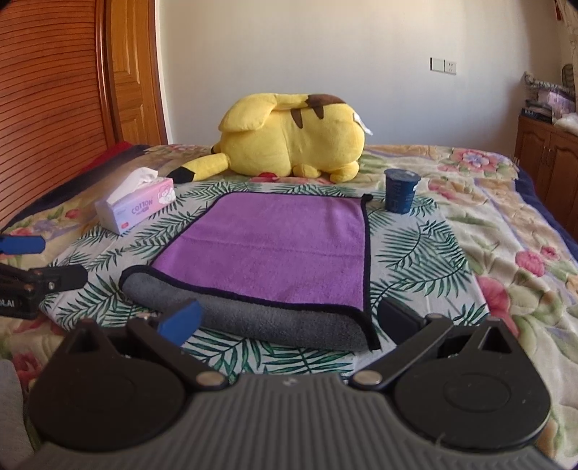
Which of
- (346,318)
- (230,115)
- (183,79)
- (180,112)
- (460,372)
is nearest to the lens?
(460,372)

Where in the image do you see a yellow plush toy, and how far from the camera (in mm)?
(293, 137), 641 mm

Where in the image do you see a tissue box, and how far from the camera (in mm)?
[136, 210], 441 mm

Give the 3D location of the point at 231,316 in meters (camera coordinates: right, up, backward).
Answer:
(-0.057, -0.076, -0.246)

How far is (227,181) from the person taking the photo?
26.05 inches

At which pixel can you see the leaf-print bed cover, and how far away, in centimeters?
(406, 263), 33.2 centimeters

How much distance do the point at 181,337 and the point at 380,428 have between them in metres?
0.090

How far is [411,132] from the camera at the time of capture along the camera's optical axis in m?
1.442

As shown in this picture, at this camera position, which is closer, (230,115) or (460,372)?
(460,372)

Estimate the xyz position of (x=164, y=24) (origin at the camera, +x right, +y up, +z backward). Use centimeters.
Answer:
(-94.1, 158.7, -134.3)

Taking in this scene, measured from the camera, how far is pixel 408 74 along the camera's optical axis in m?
1.257

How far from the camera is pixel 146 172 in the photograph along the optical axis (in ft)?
1.557

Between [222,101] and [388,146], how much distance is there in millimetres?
1292

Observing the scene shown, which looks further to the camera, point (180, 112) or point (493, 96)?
point (180, 112)

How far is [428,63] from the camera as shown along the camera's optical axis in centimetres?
117.9

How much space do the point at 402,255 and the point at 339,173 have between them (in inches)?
14.31

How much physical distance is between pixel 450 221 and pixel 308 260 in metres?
0.328

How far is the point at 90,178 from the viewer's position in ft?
2.187

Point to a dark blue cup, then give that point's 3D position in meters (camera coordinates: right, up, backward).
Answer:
[401, 190], at (0.191, 0.082, -0.429)

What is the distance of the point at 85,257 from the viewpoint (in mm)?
364

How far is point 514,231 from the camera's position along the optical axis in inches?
16.50
